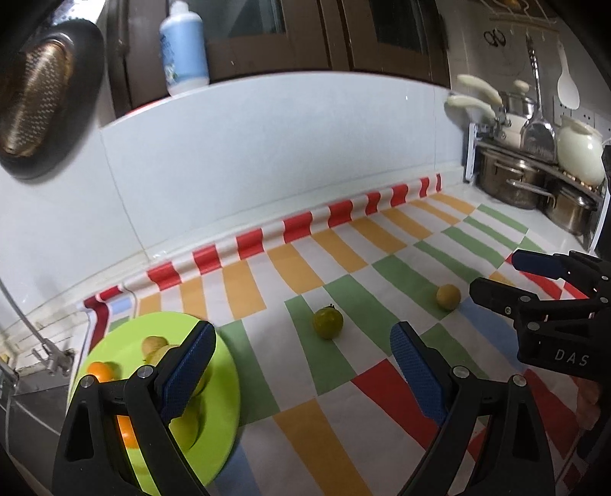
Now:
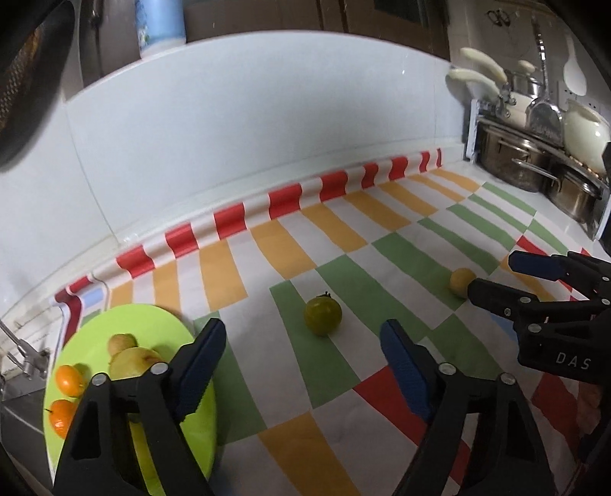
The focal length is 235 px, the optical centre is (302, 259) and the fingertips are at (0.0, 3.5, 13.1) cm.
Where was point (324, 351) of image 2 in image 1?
[328, 351]
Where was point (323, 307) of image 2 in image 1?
[328, 316]
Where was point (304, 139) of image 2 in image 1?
[314, 172]
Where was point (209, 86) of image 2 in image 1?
[231, 124]
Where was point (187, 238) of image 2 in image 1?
[211, 257]
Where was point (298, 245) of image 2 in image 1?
[308, 265]
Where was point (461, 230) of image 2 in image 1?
[453, 251]
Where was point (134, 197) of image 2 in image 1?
[165, 220]
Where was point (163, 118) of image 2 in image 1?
[191, 151]
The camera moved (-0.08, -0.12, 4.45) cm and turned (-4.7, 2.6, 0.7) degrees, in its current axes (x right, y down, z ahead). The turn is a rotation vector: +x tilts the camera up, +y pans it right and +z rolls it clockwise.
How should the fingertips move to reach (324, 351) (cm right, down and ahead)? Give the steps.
Same point in image 1: (328, 351)
Lens distortion: small
Corrected for the turn = (328, 351) rotated by (4.7, -2.6, -0.7) degrees = (318, 329)
Shift in y = 329 − 351 = -22 px
Pixels from centre = 329 − 259 = 70 px
Depth = (focal length × move down − pixels from centre × move ahead) ÷ shift = (235 × (-0.12) − 70 × 4.45) ÷ (-22) = (-28.2 − 311.5) ÷ (-22) = -339.7 ÷ (-22) = 15.4 cm
Right of the camera ≈ 1.5 cm
Down from the camera ≈ 6.4 cm
From the fingertips = (right, down, depth) − fingertips = (1.5, 6.4, 15.4) − (0.0, 3.5, 13.1) = (1.5, 2.9, 2.3) cm
Would the fingertips close on that exact spot? no
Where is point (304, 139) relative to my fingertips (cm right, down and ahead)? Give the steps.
Same point in image 1: (314, 172)
Lens distortion: too large to triangulate
Depth by eye ≈ 28.3 cm
Right of the camera ≈ 0.2 cm
Down from the camera ≈ -16.0 cm
From the fingertips = (right, down, depth) − fingertips = (0.2, -16.0, 28.3) − (0.0, 3.5, 13.1) = (0.2, -19.5, 15.2) cm
Would the fingertips close on that exact spot? no
